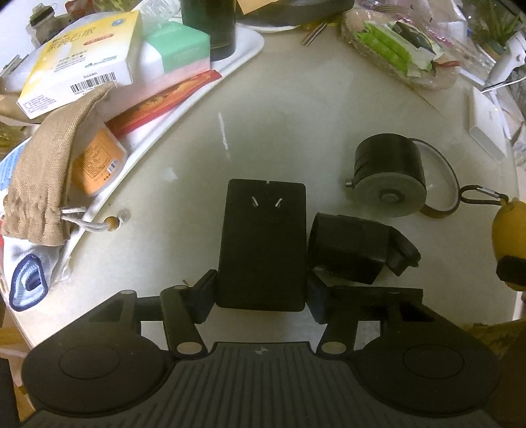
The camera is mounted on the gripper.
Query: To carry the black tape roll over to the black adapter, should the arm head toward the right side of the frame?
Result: no
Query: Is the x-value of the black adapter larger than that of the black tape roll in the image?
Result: no
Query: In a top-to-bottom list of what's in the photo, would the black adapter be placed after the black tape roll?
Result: yes
